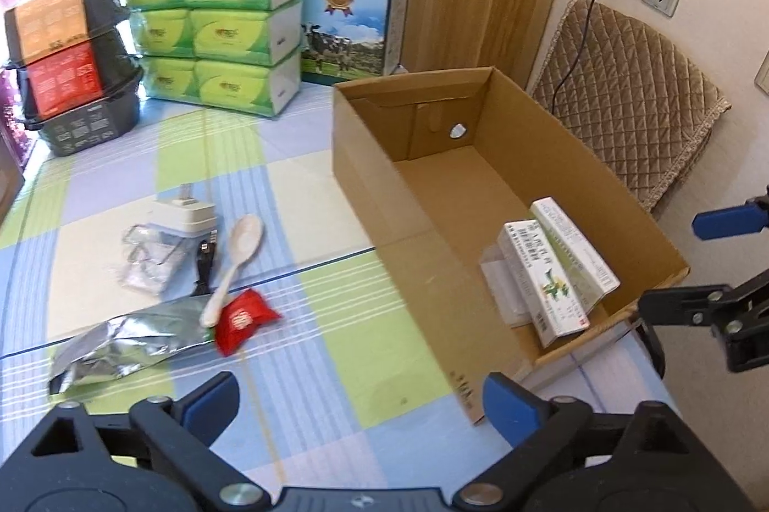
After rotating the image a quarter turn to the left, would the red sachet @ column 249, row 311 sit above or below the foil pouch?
Above.
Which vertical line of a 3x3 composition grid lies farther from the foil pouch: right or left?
Right.
